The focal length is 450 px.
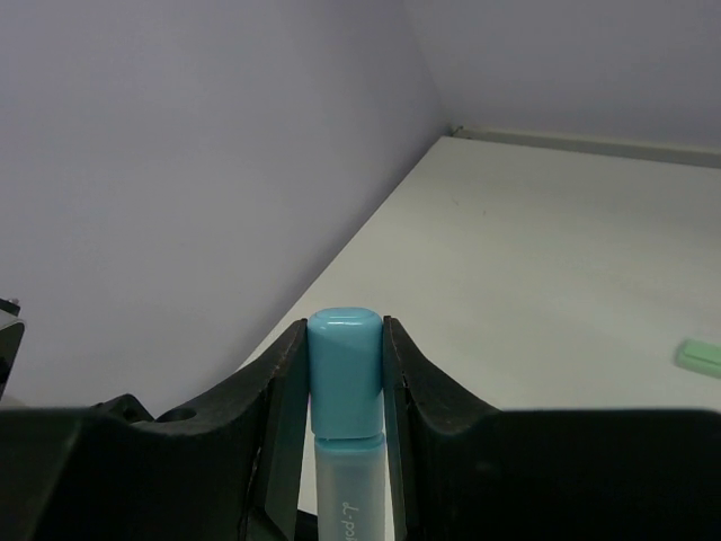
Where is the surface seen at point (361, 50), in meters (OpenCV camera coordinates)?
(-0.002, -0.315, 0.623)

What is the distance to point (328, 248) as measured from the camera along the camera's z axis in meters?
0.70

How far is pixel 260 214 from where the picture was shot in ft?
2.02

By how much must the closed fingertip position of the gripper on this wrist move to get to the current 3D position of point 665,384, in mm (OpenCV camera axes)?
(266, 76, 230)

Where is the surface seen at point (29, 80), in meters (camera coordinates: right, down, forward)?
(-0.318, -0.185, 0.421)

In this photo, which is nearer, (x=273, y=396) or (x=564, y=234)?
(x=273, y=396)

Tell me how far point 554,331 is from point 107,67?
1.756 ft

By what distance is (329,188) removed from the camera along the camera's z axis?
0.67 meters

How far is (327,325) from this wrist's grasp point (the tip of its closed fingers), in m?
0.02

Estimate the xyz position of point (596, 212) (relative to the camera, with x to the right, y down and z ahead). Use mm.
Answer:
(276, -72, 523)

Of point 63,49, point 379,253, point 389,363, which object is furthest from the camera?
point 379,253

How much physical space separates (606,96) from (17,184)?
0.68 m

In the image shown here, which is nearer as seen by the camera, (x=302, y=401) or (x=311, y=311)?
(x=302, y=401)

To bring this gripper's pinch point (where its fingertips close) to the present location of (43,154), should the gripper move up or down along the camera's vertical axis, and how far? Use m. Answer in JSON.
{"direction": "up", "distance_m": 0.140}

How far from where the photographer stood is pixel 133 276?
1.765 ft

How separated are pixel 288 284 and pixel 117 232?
0.815 ft

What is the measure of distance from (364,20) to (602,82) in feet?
1.06

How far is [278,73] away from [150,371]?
42.4 centimetres

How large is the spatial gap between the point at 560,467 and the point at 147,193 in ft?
1.85

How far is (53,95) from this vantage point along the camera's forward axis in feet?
1.43

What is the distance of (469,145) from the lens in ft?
2.36

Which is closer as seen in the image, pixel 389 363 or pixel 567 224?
pixel 389 363

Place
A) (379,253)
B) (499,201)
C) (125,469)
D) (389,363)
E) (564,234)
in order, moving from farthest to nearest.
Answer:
(379,253)
(499,201)
(564,234)
(389,363)
(125,469)

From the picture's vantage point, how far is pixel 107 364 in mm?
553

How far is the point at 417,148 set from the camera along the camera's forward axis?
74.7cm

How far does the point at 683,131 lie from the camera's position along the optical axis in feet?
1.73

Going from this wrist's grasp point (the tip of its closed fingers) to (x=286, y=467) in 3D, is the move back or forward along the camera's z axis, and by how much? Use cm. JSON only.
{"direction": "back", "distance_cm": 5.4}
